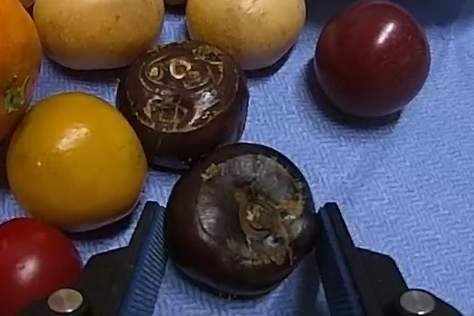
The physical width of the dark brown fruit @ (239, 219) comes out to 4.1 cm.
